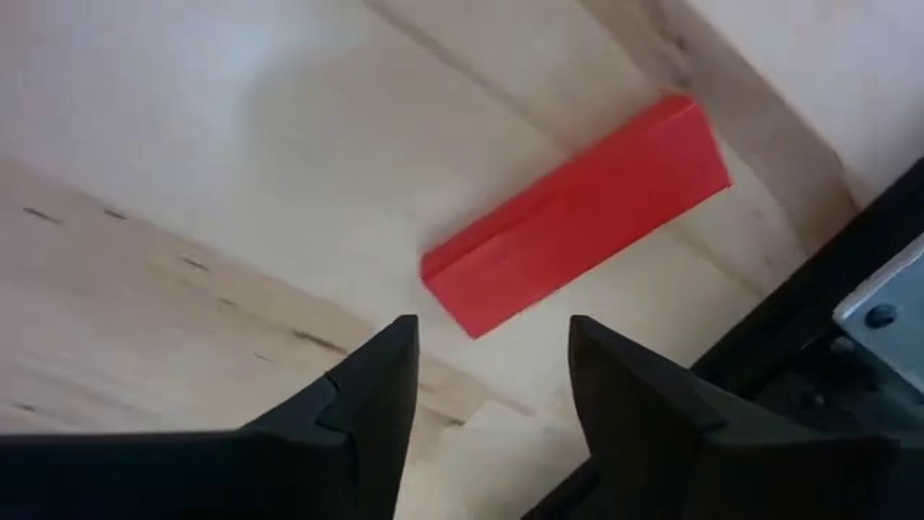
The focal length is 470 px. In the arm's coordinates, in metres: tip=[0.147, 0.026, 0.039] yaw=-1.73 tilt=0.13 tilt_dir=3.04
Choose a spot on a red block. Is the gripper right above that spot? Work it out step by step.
Red block: at (579, 214)
Spot straight below the gripper: (493, 262)
Gap right in the image: about 0.025 m
Gap up in the image: about 0.015 m
Image right, in the arm's axes = (cos(yaw), sin(yaw)) = (cos(-1.73), sin(-1.73)) = (-0.159, -0.987)
Image up, in the arm's axes = (-sin(yaw), cos(yaw)) = (0.987, -0.159)
Move = gap right * image right + gap up * image up = 0.025 * (-0.159, -0.987) + 0.015 * (0.987, -0.159) = (0.011, -0.027) m
Target = tip + move = (0.147, 0.026) + (0.011, -0.027) = (0.158, -0.001) m
Distance to move = sqrt(0.011^2 + (-0.027)^2) = 0.029 m
Lined up (within 0.02 m)? 0.029 >= 0.02, so no
